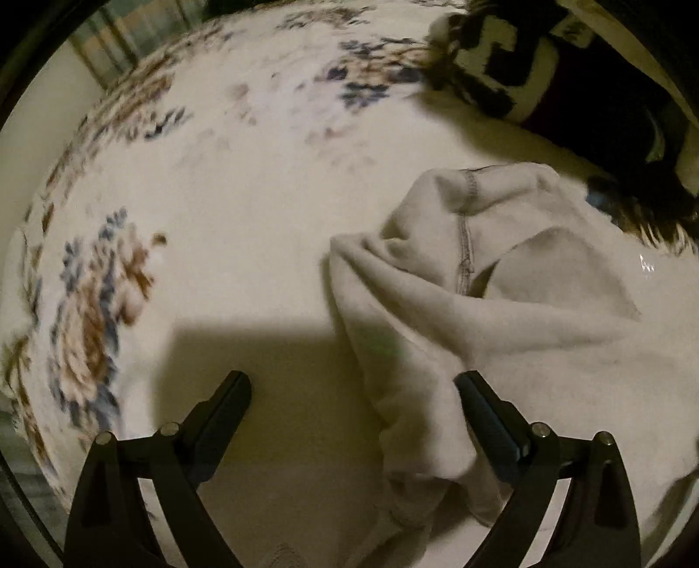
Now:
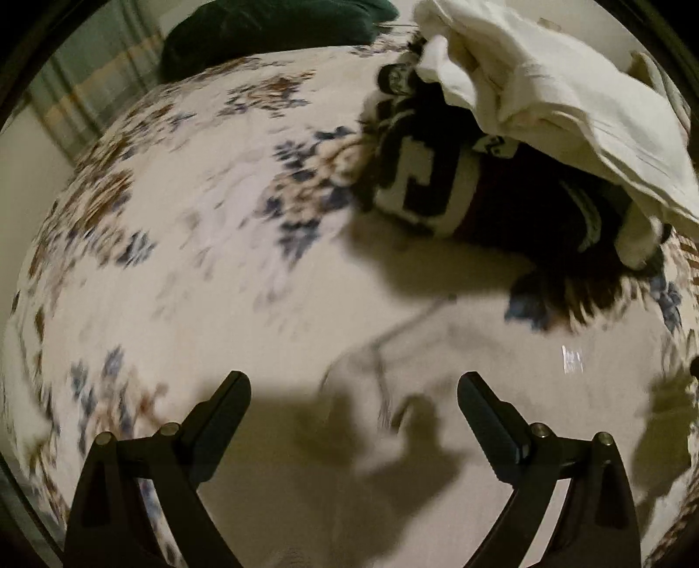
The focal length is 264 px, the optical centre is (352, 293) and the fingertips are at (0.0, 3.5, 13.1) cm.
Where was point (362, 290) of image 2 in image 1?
[437, 136]
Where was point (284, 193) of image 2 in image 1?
[350, 65]
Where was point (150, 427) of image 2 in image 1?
[134, 288]
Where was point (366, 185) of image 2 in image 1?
[438, 70]
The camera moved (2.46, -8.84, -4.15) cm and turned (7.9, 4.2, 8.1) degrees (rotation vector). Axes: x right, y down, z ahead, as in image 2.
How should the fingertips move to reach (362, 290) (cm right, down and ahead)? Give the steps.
In image 1: (437, 136)
Lens distortion: too large to triangulate
Depth ≈ 20.9 cm
Right of the camera = (x - centre x) · depth / focal length = (362 - 352) · 20.9 / 264 = 0.8 cm
Down from the camera = (y - centre y) · depth / focal length = (290 - 293) · 20.9 / 264 = -0.2 cm
Offset = (right, down, depth) - fingertips = (0.8, -0.2, 20.9) - (0.0, 3.5, 13.1) = (0.8, -3.7, 7.8) cm
Is that point where the fingertips would close? no
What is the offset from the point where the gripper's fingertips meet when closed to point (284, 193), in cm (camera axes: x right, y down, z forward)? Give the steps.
In image 1: (350, 65)
Lens distortion: too large to triangulate
Depth ≈ 26.7 cm
Right of the camera ≈ -7.4 cm
Down from the camera ≈ -10.9 cm
Offset = (right, down, depth) - fingertips = (-7.4, -10.9, 26.7) - (0.0, 3.5, 13.1) = (-7.4, -14.4, 13.6) cm
Is that point where the fingertips would close? no
